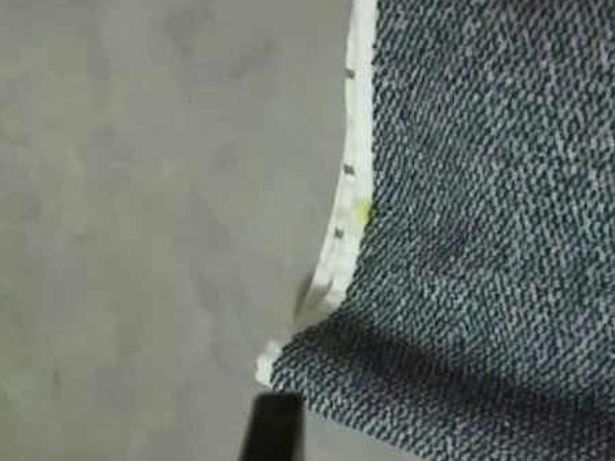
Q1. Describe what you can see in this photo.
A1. A piece of dark, speckled woven fabric with a pale edge strip lies on a plain grey surface. The strip has a few small dark marks and a yellow spot, and the fabric bends near its lower corner. A blurry black shape pokes in at the bottom of the view.

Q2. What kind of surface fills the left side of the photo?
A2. A plain grey surface

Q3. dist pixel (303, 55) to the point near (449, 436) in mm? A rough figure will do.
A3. Approximately 163 millimetres

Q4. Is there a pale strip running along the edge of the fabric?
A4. Yes, a pale strip runs along its left edge.

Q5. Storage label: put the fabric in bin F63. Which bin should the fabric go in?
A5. The fabric should go in bin F63.

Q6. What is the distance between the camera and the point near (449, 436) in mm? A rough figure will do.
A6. Approximately 365 millimetres

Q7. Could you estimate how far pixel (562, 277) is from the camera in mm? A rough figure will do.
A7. Approximately 346 millimetres

